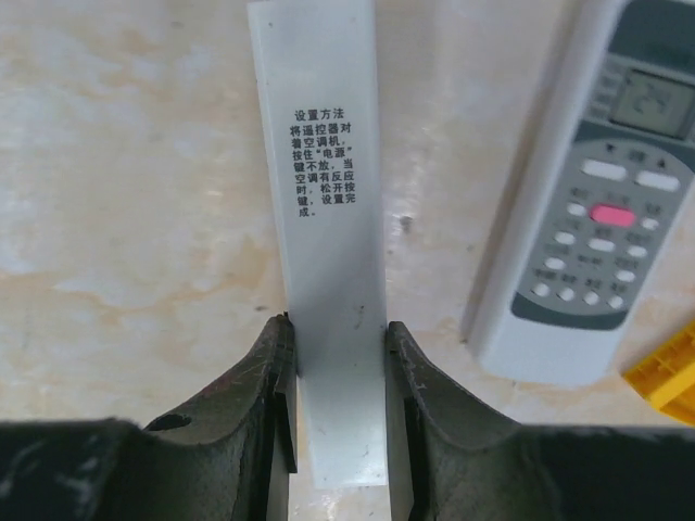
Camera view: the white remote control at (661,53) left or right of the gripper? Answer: Should be right.
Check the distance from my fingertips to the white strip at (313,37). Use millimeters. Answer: That's about 84 millimeters.
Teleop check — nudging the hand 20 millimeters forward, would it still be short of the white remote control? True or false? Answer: True
